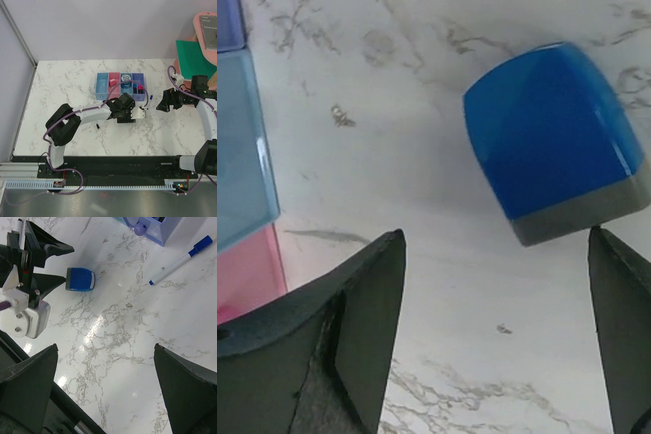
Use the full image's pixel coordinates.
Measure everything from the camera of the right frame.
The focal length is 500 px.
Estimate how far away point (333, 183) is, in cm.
20.1
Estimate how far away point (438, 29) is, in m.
0.160
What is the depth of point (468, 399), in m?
0.219
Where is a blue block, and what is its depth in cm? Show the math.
Position in the image: (552, 134)
Endpoints: (515, 58), (592, 225)
Size in pixels = √((592 − 515)² + (225 − 58)²) = 184 px
Real size ≈ 5.2 cm
Distance = focal length × real size / size in pixels = 500 × 5.2 / 184 = 14.1 cm
